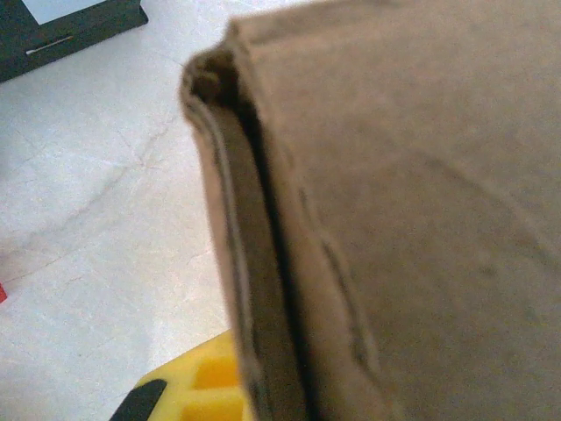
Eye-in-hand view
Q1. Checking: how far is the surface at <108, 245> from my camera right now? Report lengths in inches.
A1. ~7.9 in

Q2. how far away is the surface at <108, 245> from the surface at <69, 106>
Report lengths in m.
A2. ~0.082 m

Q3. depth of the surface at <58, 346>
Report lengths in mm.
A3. ~192 mm

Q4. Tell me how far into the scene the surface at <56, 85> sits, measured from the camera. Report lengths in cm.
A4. ~19.0 cm

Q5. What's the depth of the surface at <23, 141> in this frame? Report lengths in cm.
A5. ~18.4 cm

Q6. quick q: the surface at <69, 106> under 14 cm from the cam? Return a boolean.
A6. false

